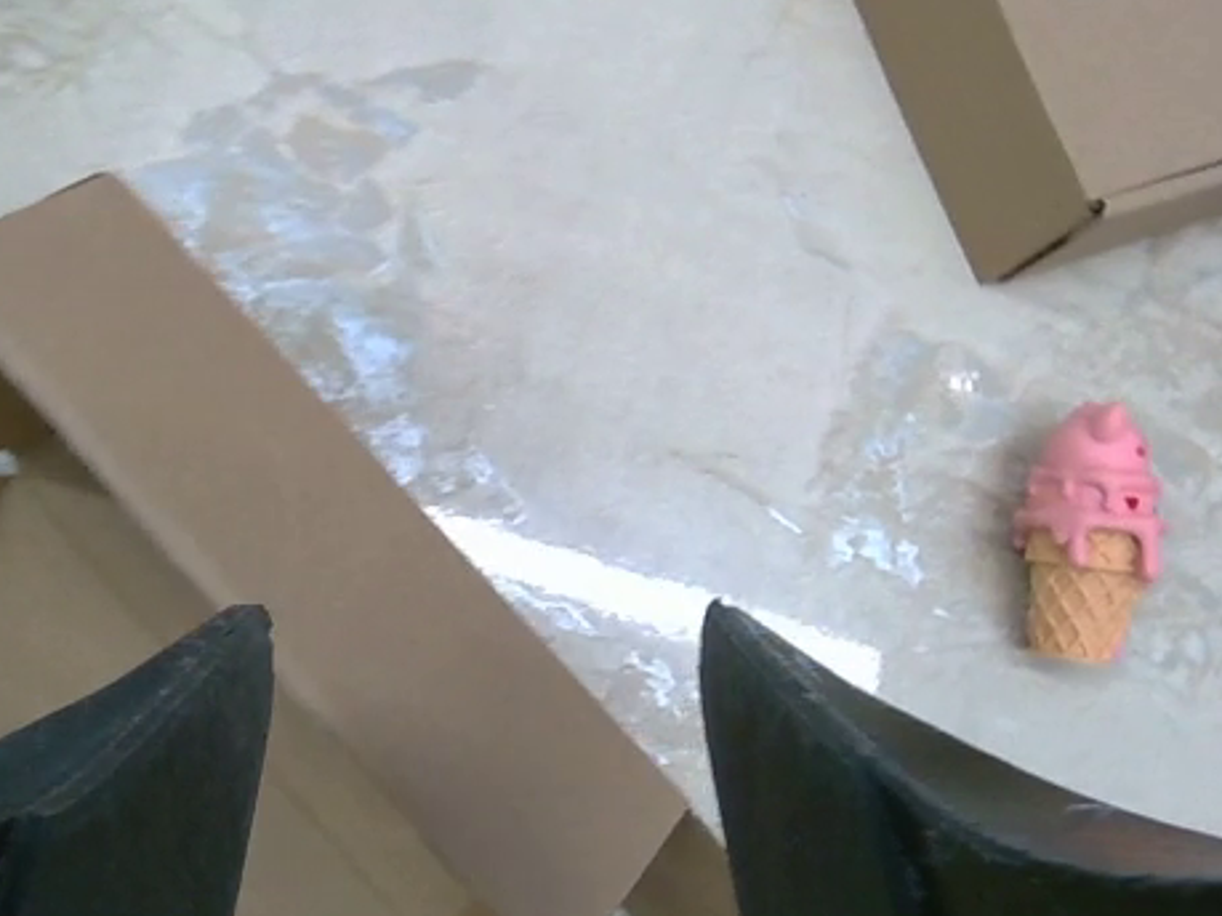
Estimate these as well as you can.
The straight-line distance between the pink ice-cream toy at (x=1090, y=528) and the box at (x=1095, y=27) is 13.9 centimeters.
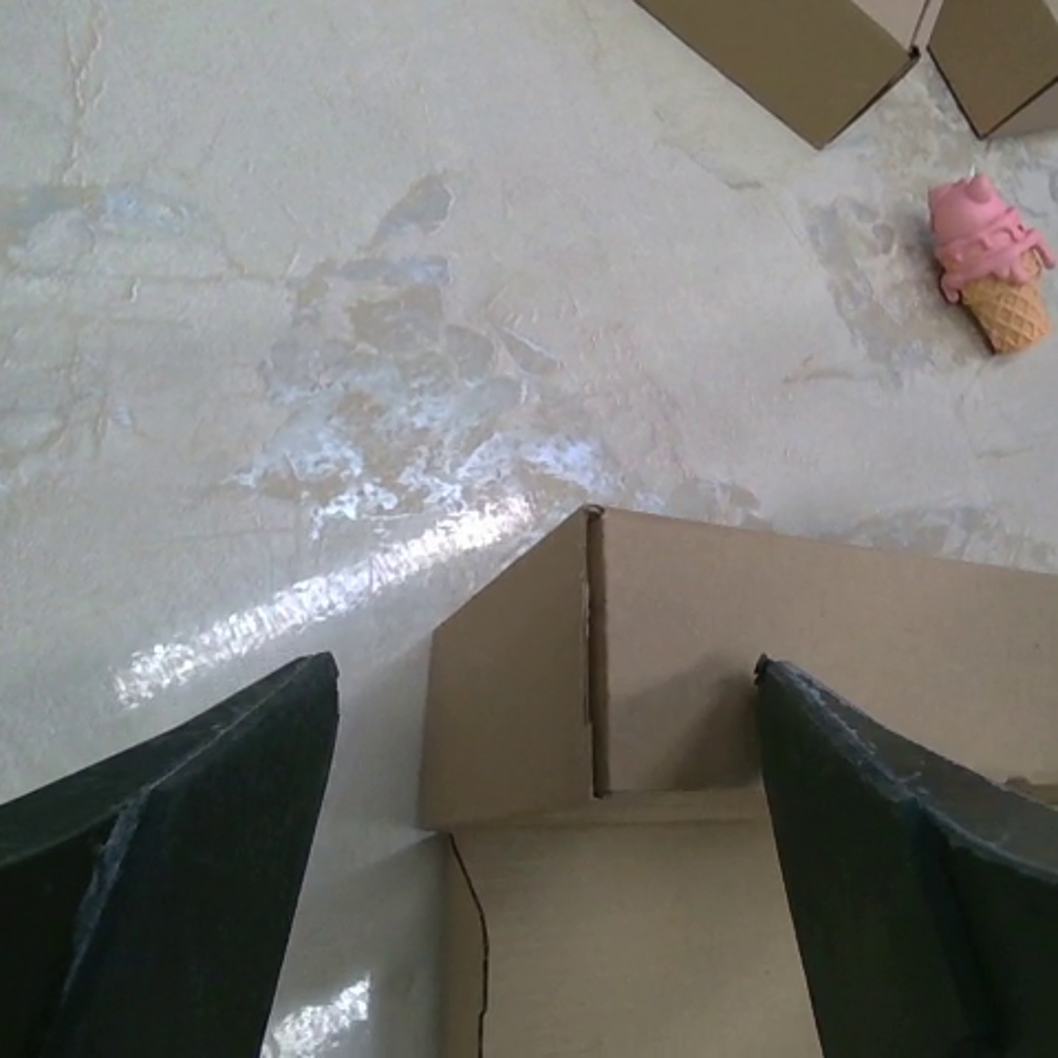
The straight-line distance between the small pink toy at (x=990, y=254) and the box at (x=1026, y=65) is 11.3 centimeters.
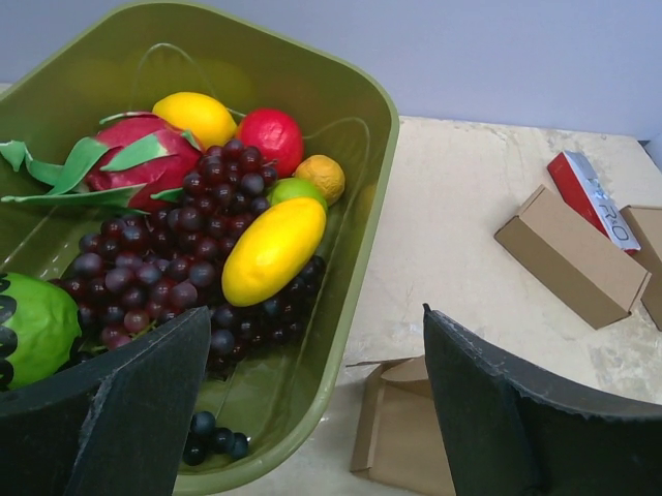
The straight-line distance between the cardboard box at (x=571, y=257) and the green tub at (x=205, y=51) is 49.2 centimeters.
